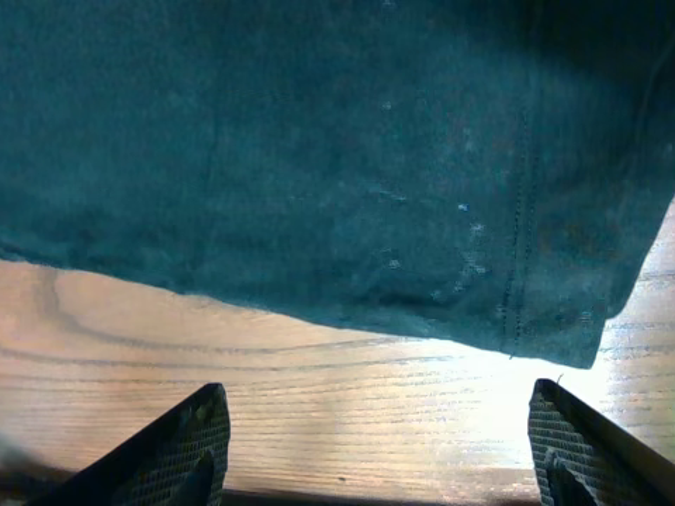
**Question:** How far forward is the dark fabric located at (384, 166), measured from the fingertips along where the gripper points in cm? Round it. Tell me briefly.
**Answer:** Roughly 4 centimetres.

**Question:** vertical gripper-frame offset to the dark fabric in cm? Round it. Tell me briefly.
**Answer:** About 4 centimetres up.

